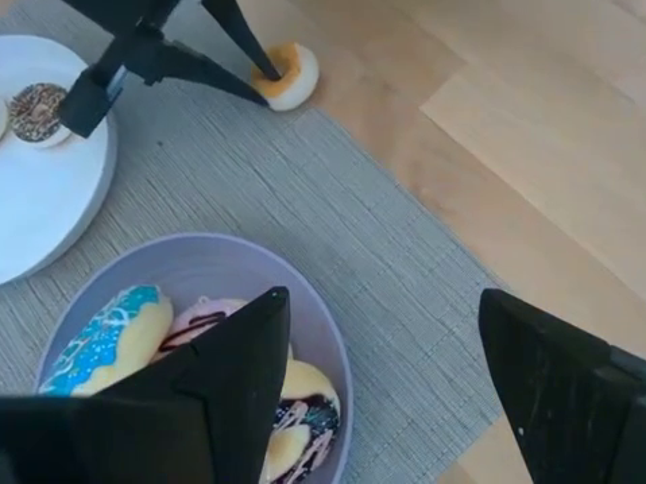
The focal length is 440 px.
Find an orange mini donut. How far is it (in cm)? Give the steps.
Position in the image: (286, 92)
Endpoints: (262, 94), (312, 54)
Span in pixels = √((312 − 262)² + (94 − 54)²) = 64 px
True span ≈ 4.5 cm
Distance = focal length × true span / span in pixels = 440 × 4.5 / 64 = 30.9 cm
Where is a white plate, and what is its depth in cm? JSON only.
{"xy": [14, 196], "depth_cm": 33.2}
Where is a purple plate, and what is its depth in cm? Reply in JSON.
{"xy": [198, 263], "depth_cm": 28.9}
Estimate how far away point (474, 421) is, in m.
0.255
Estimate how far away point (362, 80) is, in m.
0.313
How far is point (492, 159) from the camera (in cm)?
28.6
